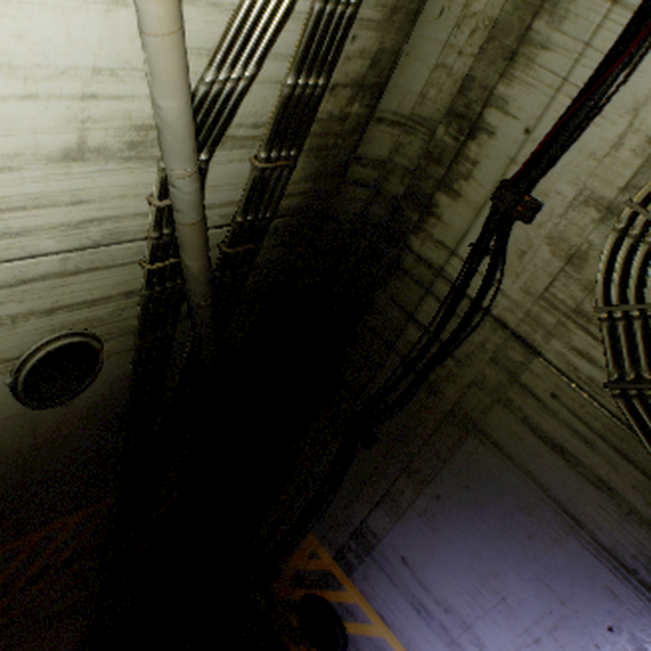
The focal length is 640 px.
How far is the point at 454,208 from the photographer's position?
5.97 meters

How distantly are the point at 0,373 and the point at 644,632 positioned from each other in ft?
18.4

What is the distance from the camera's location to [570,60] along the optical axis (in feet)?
16.8

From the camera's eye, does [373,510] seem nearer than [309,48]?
No

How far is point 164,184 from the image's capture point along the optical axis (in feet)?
14.2

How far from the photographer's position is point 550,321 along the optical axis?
18.6 ft

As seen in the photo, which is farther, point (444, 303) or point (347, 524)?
point (347, 524)

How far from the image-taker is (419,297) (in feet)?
21.1

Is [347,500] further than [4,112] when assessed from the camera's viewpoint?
Yes

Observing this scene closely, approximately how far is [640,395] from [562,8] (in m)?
2.94

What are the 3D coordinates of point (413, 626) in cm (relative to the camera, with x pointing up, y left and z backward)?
(-337, -92, -746)

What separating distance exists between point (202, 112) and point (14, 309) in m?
1.94

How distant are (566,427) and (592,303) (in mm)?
1091

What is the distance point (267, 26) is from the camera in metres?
4.06

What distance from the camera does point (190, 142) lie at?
4.07 metres

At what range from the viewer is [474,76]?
5584mm

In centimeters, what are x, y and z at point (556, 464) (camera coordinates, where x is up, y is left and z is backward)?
(-120, -193, -592)

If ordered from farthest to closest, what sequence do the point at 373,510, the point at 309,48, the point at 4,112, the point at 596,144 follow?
the point at 373,510 > the point at 596,144 > the point at 309,48 > the point at 4,112

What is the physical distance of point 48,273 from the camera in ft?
14.2

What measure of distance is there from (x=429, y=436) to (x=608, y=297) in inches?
88.9

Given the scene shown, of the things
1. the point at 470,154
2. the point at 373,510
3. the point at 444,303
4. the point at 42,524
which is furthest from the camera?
the point at 373,510

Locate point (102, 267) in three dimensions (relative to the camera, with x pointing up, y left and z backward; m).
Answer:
(0.44, 1.72, -4.67)

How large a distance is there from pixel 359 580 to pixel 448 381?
9.91ft
